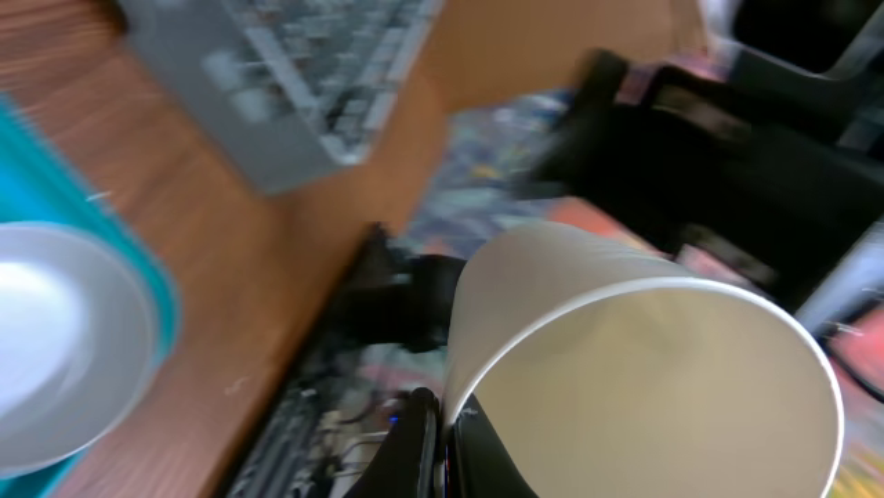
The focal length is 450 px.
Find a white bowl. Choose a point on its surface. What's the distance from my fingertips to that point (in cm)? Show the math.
Where the fingertips would meet: pixel (438, 409), depth ≈ 9.5 cm
White bowl: pixel (78, 309), depth ≈ 27.4 cm
Ahead = object depth − fingertip depth = 27.4 − 9.5 = 17.9 cm
Right of the fingertips ≈ -22.4 cm
Down from the fingertips ≈ 0.2 cm
Straight-line distance = √(ahead² + right² + down²) = √(17.9² + (-22.4)² + 0.2²) = 28.7 cm
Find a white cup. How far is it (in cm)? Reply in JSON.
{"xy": [652, 382], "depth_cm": 13.0}
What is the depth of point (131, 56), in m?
0.336
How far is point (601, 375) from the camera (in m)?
0.142
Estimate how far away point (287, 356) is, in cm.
43.7
